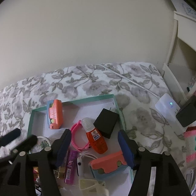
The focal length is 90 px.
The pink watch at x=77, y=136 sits 0.191 m from the camera.
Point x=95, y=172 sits 0.109 m from the camera.
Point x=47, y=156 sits 0.060 m from the camera.
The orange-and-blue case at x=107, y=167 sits 0.119 m from the camera.
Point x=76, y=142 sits 0.181 m from the camera.
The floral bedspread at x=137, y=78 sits 0.284 m from the camera.
